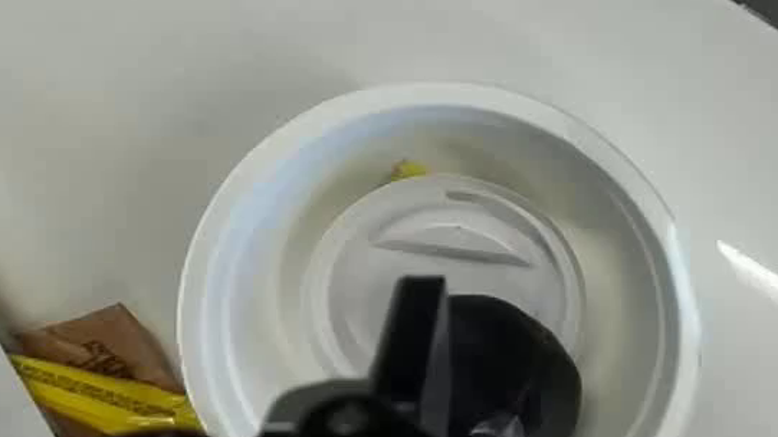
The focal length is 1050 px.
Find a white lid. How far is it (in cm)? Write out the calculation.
Position in the image: (449, 226)
Edges: (304, 282), (574, 258)
Size in the image = sqrt((574 - 304)^2 + (282 - 258)^2) = 271 px
True size ≈ 8.6 cm
Depth = focal length * true size / size in the image = 1050 * 8.6 / 271 = 33.3 cm
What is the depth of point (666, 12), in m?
0.34
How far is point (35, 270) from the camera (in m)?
0.36
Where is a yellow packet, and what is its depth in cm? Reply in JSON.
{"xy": [117, 406], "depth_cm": 35.0}
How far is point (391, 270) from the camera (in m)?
0.35
